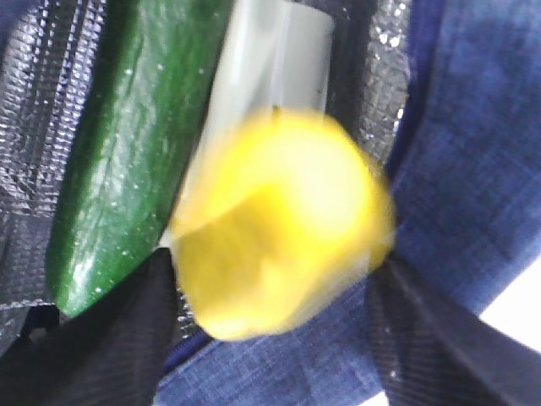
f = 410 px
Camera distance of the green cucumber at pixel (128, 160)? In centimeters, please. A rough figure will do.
15 cm.
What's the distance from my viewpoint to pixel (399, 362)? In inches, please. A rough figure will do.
3 in.
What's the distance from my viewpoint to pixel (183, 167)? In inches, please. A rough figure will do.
6 in.
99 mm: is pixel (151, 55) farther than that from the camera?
Yes.
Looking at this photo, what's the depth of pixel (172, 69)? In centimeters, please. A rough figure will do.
14 cm.
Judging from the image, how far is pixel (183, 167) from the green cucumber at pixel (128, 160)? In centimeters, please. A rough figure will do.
2 cm.
